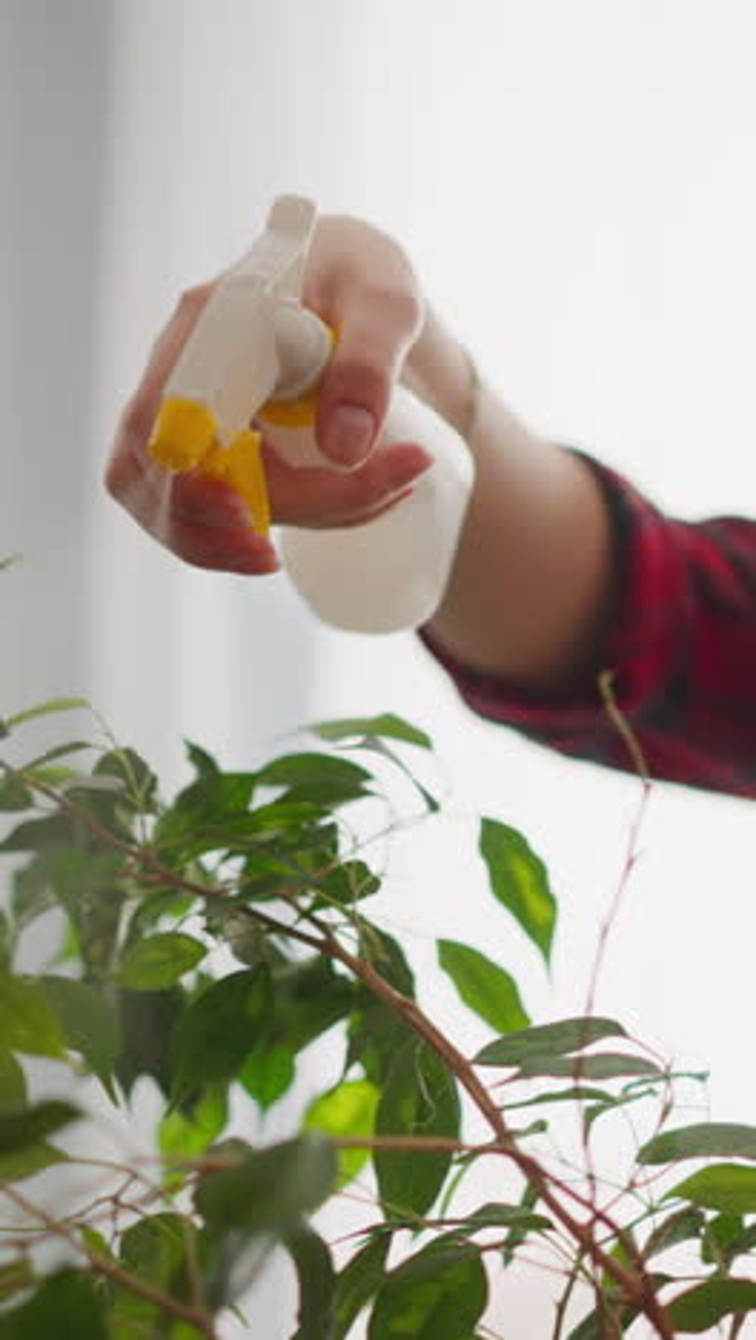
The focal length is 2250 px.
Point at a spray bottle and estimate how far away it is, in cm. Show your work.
Pixel: (282, 408)
Endpoints: (219, 287), (419, 625)
Size in the image = √((419 - 219)² + (625 - 287)²) = 393 px
Actual size ≈ 14.2 cm
Depth = focal length · actual size / size in the image = 2250 · 14.2 / 393 = 81.3 cm
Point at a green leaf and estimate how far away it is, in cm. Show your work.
Pixel: (416, 1118)
Endpoints: (405, 1212), (422, 1043)
Size in the image = √((422 - 405)² + (1212 - 1043)²) = 170 px
Actual size ≈ 5.8 cm
Depth = focal length · actual size / size in the image = 2250 · 5.8 / 170 = 76.8 cm
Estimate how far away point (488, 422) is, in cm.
110.0
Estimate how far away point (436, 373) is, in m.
1.08
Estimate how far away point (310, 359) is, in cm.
80.9
